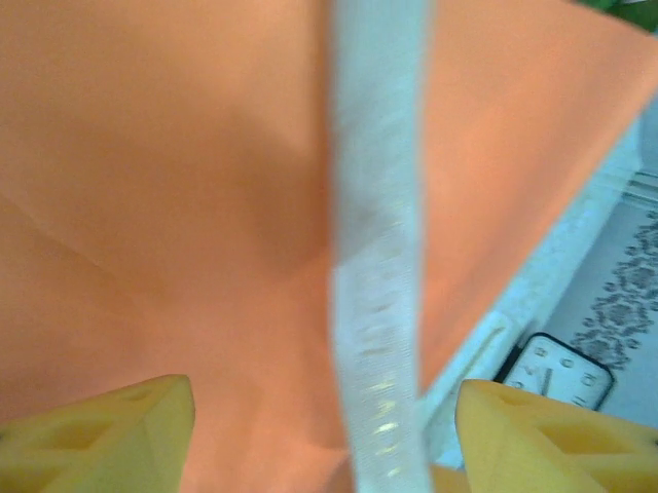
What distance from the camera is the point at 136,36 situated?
82 mm

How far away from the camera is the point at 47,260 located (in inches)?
3.58

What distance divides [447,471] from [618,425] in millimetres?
108

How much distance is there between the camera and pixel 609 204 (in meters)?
0.54

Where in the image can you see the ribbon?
(376, 308)

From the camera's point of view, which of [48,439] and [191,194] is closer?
[48,439]

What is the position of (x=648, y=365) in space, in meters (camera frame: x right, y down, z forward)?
(0.437, 0.155, 0.536)

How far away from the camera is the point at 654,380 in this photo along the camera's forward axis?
0.53 meters

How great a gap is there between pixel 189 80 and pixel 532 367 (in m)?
0.52

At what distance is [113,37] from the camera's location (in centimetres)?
8.0

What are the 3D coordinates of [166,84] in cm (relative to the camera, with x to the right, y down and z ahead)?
(-3.5, -3.7, 8.9)

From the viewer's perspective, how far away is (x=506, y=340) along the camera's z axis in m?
0.46

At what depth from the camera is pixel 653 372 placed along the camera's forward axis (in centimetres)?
53.2

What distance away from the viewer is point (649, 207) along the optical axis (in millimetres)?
579

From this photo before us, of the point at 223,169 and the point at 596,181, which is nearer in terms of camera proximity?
the point at 223,169

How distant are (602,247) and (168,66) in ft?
2.24

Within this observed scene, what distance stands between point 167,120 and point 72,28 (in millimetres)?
24

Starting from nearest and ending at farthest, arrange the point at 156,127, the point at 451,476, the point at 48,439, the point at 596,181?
the point at 48,439 < the point at 156,127 < the point at 451,476 < the point at 596,181
